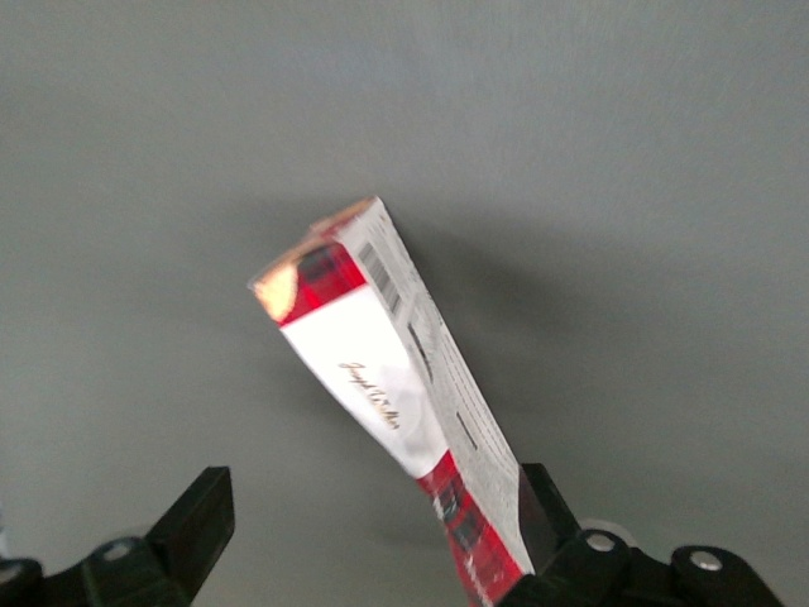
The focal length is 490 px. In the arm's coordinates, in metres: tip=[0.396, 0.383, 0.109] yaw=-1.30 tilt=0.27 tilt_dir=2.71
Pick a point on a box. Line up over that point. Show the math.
Box: pixel (391, 393)
Where the gripper would land: (381, 440)
Offset right in the picture ≈ 0.003 m
Offset up in the picture ≈ 0.019 m
Picture right, in the arm's axes = (cos(yaw), sin(yaw)) = (cos(-1.30), sin(-1.30)) = (0.267, -0.964)
Picture up, in the arm's axes = (-sin(yaw), cos(yaw)) = (0.964, 0.267)
Move = offset right · picture right + offset up · picture up = 0.003 · (0.267, -0.964) + 0.019 · (0.964, 0.267) = (0.019, 0.002) m
Target = tip + move = (0.396, 0.383) + (0.019, 0.002) = (0.415, 0.385) m
Length of the move = √(0.019² + 0.002²) = 0.019 m
Lined up already (within 0.02 m)? 0.019 < 0.02, so yes
